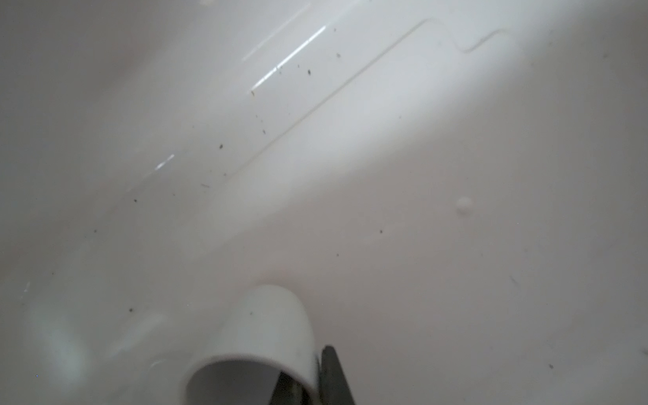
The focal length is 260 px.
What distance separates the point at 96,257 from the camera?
11.2 centimetres

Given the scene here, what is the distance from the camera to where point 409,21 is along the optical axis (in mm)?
107

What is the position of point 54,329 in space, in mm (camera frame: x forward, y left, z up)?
(114, 125, -55)

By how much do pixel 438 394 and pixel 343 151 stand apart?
0.11 m

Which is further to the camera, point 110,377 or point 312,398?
point 110,377

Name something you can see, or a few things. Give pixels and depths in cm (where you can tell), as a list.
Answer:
- small white cup (265, 330)
- bin floor (473, 261): 11.8 cm

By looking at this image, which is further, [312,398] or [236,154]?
[236,154]

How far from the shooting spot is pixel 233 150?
0.11 meters

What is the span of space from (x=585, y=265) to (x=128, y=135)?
0.655 feet

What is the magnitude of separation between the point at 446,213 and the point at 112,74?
0.486 feet

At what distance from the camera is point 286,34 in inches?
4.12

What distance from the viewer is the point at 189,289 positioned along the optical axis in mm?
117

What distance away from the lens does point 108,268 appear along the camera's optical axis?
0.11m

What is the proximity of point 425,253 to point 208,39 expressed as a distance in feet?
0.40

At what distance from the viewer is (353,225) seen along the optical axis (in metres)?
0.12

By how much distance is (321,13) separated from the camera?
10.4 cm

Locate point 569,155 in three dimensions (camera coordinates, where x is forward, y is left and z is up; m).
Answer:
(0.114, -0.099, 0.018)
